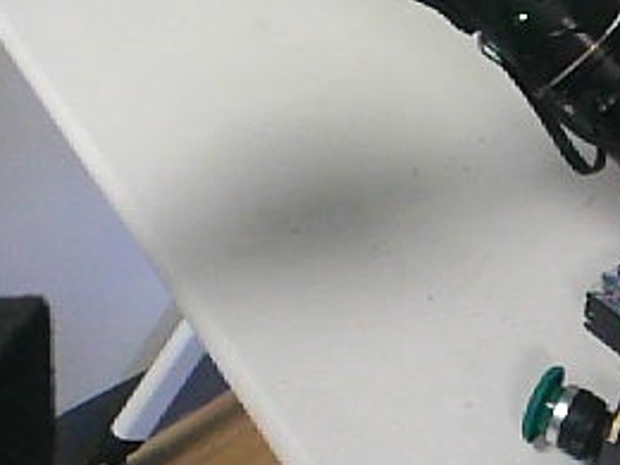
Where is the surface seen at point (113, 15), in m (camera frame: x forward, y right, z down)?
(0.834, -0.141, -0.155)

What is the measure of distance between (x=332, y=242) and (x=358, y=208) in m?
0.029

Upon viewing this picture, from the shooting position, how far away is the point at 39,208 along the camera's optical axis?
3.710 feet

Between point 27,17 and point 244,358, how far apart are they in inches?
13.64

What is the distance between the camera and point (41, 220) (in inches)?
44.95

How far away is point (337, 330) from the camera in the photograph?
2.073ft

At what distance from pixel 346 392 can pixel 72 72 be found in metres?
0.322

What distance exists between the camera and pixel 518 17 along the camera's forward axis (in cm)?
48.0

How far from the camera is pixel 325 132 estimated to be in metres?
0.738

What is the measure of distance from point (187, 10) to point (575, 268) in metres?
0.349

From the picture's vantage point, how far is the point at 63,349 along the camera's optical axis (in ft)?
4.186

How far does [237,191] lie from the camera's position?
709 mm

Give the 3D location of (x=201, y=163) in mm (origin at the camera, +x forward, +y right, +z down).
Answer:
(729, -67, -43)

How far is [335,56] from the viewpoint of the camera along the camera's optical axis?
0.786m

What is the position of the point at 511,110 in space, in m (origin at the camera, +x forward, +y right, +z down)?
(0.734, 0.127, -0.076)

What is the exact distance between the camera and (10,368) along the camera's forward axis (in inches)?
4.08
